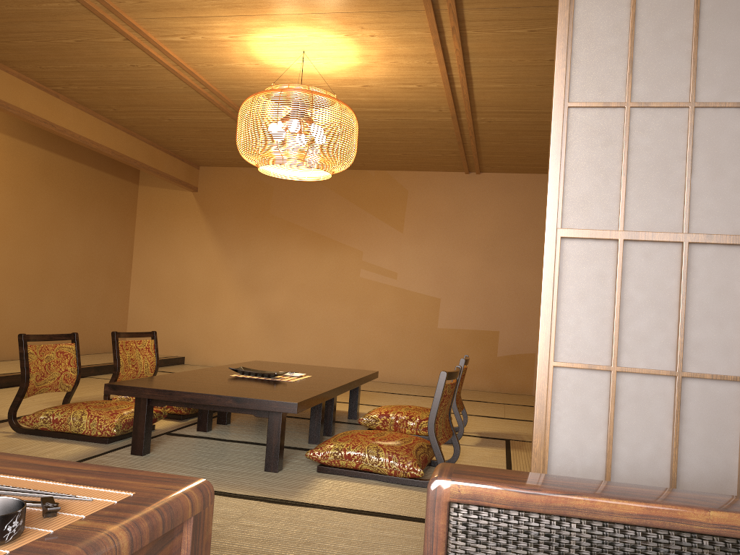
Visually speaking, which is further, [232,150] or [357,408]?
[232,150]

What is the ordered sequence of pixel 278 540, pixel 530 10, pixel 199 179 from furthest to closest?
pixel 199 179 → pixel 530 10 → pixel 278 540

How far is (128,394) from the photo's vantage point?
123 inches

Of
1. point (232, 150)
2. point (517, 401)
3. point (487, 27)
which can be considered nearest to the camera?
point (487, 27)

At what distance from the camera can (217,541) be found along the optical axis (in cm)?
212

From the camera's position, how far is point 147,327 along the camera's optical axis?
814 cm

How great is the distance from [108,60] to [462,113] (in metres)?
2.76

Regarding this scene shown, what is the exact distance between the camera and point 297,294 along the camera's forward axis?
7.76 metres

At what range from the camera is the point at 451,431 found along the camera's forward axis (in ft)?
10.7

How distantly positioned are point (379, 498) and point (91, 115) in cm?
488

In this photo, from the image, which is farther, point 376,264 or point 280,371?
point 376,264

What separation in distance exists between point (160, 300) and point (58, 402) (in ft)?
11.9

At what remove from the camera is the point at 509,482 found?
105 cm

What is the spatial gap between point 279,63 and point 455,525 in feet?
13.3

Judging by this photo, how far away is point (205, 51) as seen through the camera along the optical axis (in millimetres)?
4388

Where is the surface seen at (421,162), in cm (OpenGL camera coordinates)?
(57, 142, -713)

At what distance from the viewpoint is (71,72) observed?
4.99 m

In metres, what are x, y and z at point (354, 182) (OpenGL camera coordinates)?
(-0.19, 1.29, -7.69)

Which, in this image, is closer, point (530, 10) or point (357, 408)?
point (530, 10)

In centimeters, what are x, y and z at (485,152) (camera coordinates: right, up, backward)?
(117, 140, -649)

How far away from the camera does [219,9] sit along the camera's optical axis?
3.75 metres

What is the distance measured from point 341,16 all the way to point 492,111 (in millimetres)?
1898

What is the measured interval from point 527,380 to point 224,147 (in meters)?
4.23
